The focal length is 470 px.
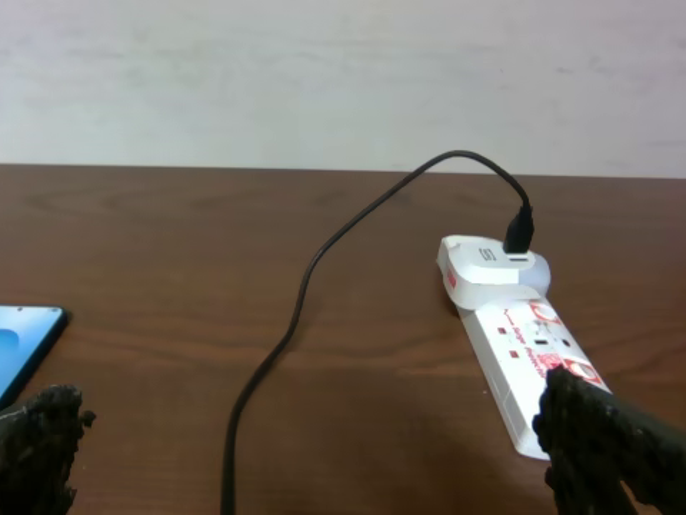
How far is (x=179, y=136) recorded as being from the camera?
569 millimetres

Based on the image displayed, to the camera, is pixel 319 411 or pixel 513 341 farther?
pixel 513 341

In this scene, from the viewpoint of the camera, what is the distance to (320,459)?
0.261 m

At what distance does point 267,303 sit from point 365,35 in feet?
1.099

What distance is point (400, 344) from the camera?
1.131 ft

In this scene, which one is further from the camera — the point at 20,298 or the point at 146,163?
the point at 146,163

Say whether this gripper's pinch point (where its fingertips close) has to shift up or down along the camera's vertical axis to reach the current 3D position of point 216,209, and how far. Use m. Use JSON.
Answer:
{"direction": "up", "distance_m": 0.087}

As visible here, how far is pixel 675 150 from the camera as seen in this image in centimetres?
62.1

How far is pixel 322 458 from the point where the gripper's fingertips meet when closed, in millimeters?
185

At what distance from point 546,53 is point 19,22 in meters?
0.602

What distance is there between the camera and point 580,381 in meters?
0.090

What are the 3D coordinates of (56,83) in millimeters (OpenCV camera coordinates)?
(-347, -211, 525)

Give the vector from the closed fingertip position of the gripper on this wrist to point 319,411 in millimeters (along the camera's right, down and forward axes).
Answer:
(-5, 61, 195)

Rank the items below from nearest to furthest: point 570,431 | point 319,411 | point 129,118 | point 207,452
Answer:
1. point 570,431
2. point 207,452
3. point 319,411
4. point 129,118

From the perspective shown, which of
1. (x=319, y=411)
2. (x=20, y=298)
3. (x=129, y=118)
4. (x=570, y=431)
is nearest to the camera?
(x=570, y=431)

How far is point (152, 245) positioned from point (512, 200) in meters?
0.403

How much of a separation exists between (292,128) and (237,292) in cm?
27.1

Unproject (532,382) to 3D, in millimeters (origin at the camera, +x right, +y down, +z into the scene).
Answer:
(113, 75, 290)

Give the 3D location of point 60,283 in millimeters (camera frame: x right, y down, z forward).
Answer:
(-242, 23, 374)

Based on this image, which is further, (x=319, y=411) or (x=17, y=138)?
(x=17, y=138)

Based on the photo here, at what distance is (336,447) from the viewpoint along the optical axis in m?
0.269

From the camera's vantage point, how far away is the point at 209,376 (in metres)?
0.303

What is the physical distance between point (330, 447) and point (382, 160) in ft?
1.351

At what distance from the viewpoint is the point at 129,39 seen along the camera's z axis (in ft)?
1.658

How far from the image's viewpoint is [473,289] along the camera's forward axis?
0.341 metres

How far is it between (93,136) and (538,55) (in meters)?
0.545

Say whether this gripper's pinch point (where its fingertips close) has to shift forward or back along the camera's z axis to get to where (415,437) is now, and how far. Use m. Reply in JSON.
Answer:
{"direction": "forward", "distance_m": 0.185}
